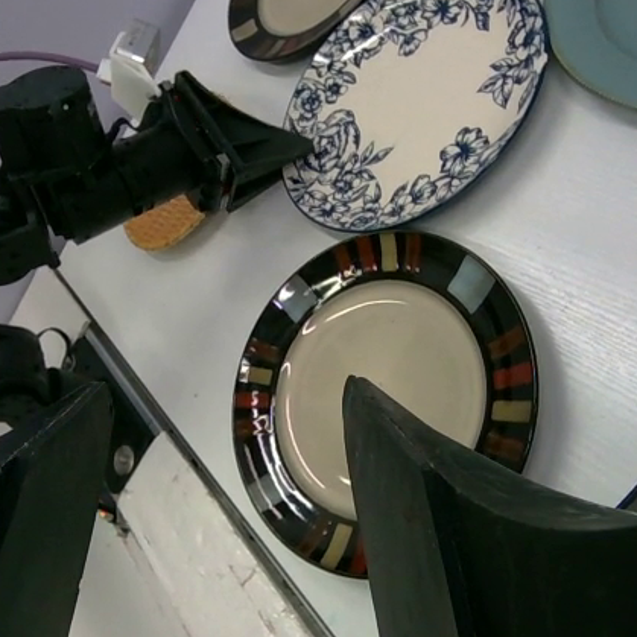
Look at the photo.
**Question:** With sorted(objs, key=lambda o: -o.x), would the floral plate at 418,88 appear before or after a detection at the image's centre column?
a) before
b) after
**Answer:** a

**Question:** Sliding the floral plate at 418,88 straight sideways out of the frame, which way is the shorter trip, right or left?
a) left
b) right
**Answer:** b

